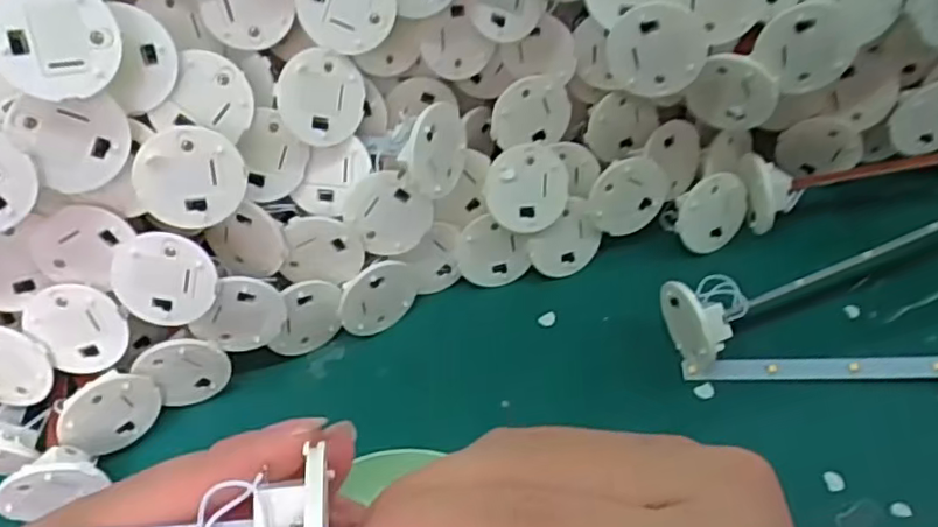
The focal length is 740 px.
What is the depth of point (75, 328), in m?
0.29
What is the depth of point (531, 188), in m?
0.33
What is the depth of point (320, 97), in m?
0.30
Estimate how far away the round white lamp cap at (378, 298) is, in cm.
33.4
